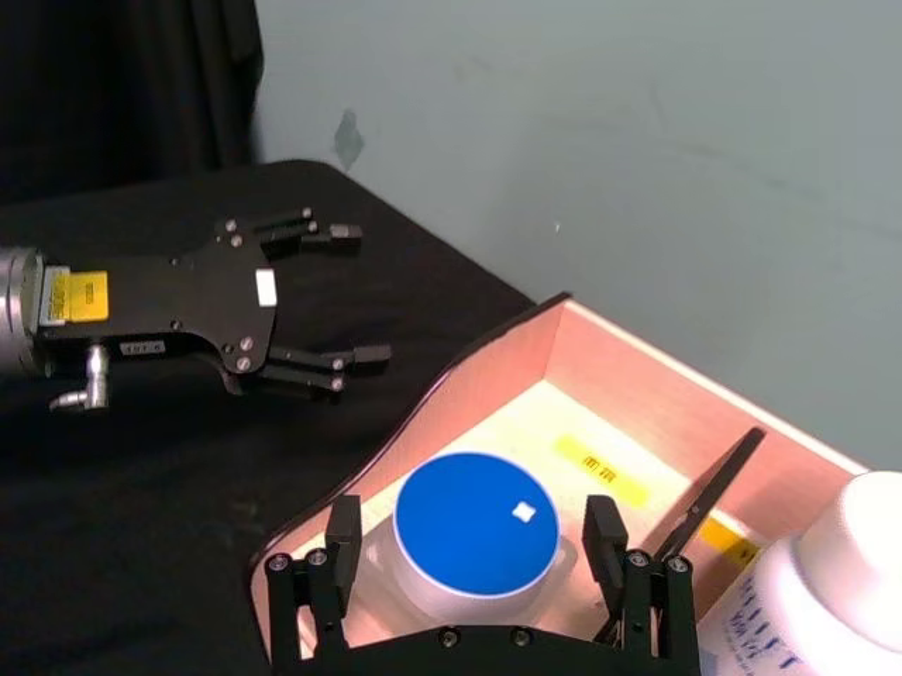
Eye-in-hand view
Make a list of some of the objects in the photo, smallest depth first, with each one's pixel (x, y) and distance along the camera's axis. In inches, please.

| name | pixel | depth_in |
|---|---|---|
| white bottle | [826, 600] | 5.2 |
| pink open box | [563, 392] | 12.2 |
| black curtain | [95, 93] | 31.7 |

